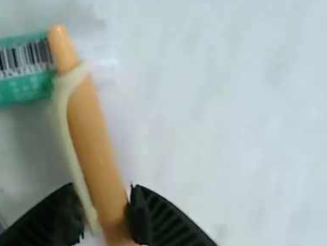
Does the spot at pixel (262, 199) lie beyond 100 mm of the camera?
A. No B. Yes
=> B
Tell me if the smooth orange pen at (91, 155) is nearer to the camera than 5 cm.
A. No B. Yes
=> A
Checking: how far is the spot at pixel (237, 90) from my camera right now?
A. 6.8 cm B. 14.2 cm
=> B
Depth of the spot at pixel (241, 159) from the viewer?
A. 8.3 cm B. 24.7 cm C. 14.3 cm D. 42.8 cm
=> C
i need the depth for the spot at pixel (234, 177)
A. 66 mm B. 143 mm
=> B
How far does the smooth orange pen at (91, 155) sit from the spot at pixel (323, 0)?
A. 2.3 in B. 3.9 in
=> B
